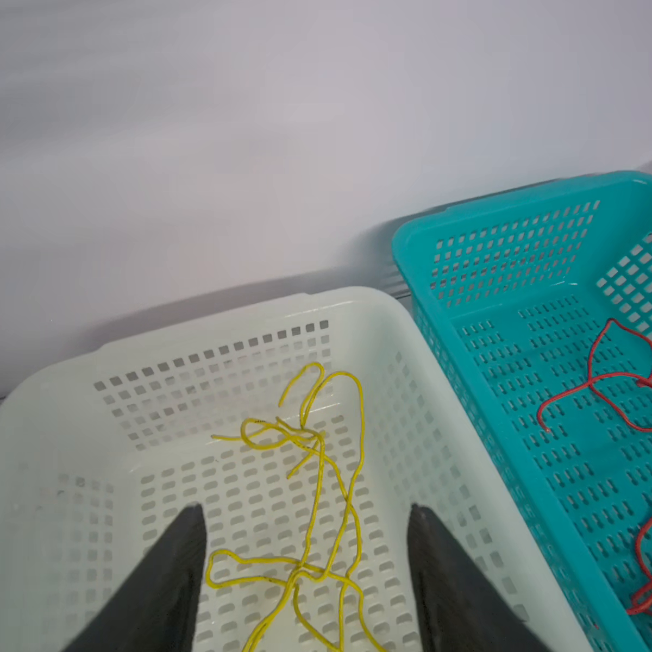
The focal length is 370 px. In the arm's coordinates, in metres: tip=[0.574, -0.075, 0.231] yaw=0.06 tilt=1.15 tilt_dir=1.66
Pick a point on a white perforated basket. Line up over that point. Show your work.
White perforated basket: at (102, 453)
Where the gripper would land: (318, 602)
Gap right in the picture ≈ -0.158 m
Gap up in the picture ≈ 0.084 m
Picture right, in the arm's axes = (cos(yaw), sin(yaw)) = (cos(0.06), sin(0.06)) = (0.998, 0.060)
Picture up, in the arm's axes = (-sin(yaw), cos(yaw)) = (-0.060, 0.998)
Move = gap right × picture right + gap up × picture up = -0.158 × (0.998, 0.060) + 0.084 × (-0.060, 0.998) = (-0.163, 0.074) m
New position = tip + move = (0.574, -0.075) + (-0.163, 0.074) = (0.411, -0.001) m
Distance to move = √((-0.163)² + 0.074²) = 0.179 m
Lined up to begin with (within 0.02 m)? 0.179 ≥ 0.02, so no
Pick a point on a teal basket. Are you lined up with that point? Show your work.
Teal basket: at (522, 265)
Where the gripper would land: (318, 602)
Gap right in the picture ≈ 0.204 m
Gap up in the picture ≈ 0.242 m
Picture right, in the arm's axes = (cos(yaw), sin(yaw)) = (cos(0.06), sin(0.06)) = (0.998, 0.060)
Picture up, in the arm's axes = (-sin(yaw), cos(yaw)) = (-0.060, 0.998)
Move = gap right × picture right + gap up × picture up = 0.204 × (0.998, 0.060) + 0.242 × (-0.060, 0.998) = (0.189, 0.254) m
New position = tip + move = (0.574, -0.075) + (0.189, 0.254) = (0.763, 0.179) m
Distance to move = √(0.189² + 0.254²) = 0.317 m
Lined up (within 0.02 m)? 0.317 ≥ 0.02, so no
